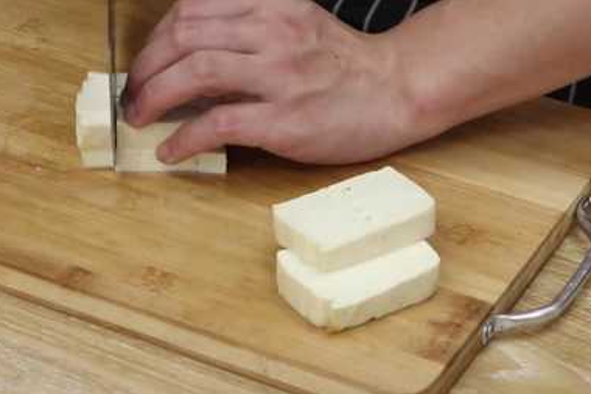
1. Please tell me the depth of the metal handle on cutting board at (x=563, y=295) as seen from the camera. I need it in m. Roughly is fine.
approx. 1.3 metres
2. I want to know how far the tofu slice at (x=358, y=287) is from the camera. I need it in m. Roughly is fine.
approx. 1.3 metres
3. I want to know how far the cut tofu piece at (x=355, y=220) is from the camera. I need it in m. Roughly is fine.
approx. 1.3 metres
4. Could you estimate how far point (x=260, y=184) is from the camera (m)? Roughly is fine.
approx. 1.4 metres
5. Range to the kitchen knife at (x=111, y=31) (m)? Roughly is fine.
approx. 1.4 metres
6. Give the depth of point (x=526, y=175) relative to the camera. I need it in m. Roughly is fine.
approx. 1.5 metres
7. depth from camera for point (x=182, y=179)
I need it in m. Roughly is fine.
approx. 1.4 metres
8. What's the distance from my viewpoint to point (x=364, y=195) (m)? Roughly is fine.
approx. 1.4 metres
